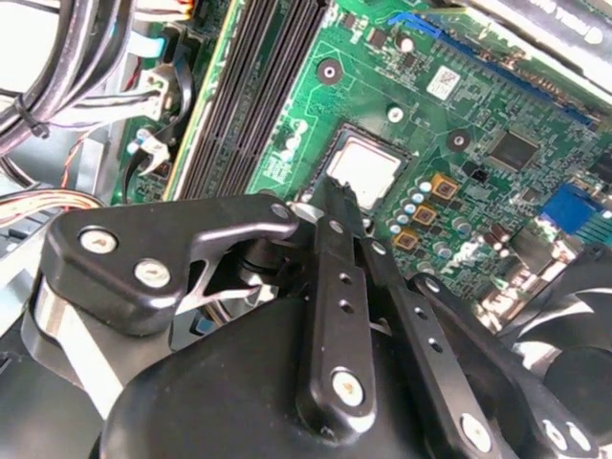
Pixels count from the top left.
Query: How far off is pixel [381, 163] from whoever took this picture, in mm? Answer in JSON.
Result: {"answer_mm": 197}
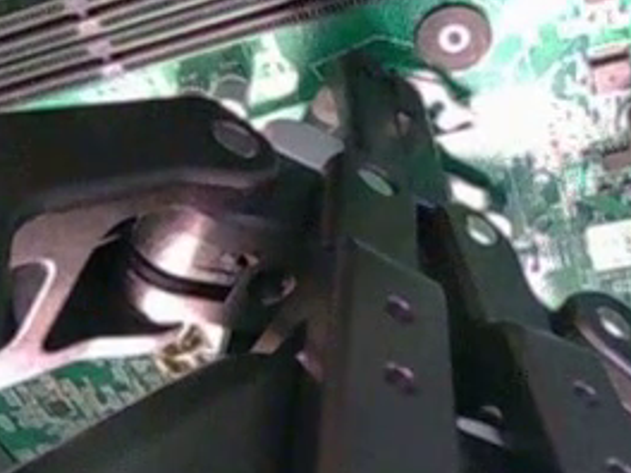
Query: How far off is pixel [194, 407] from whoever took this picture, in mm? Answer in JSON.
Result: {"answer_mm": 81}
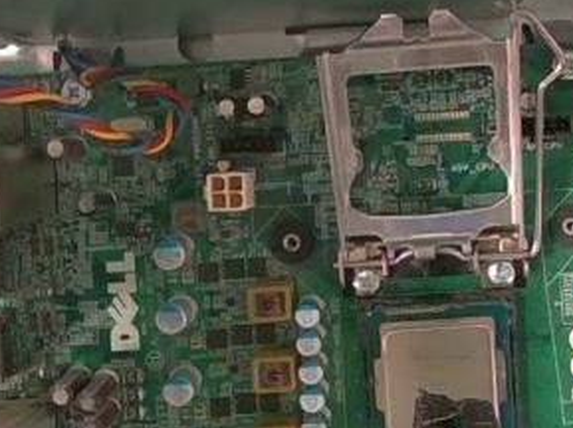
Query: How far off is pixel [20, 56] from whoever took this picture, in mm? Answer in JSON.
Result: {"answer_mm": 231}
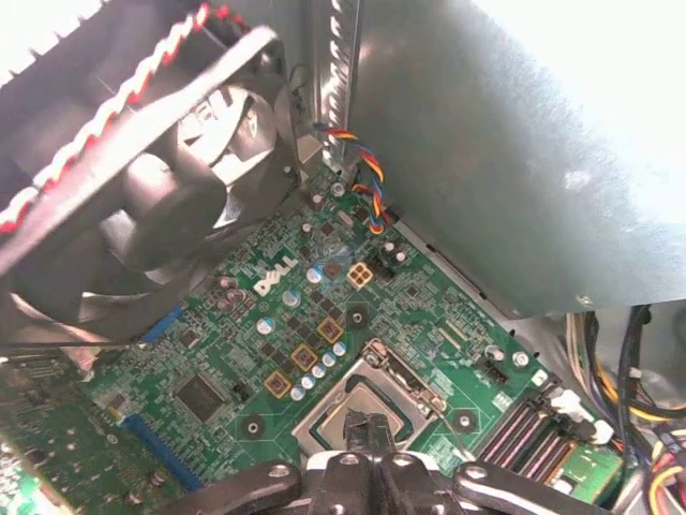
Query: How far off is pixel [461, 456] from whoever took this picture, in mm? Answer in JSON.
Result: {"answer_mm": 213}
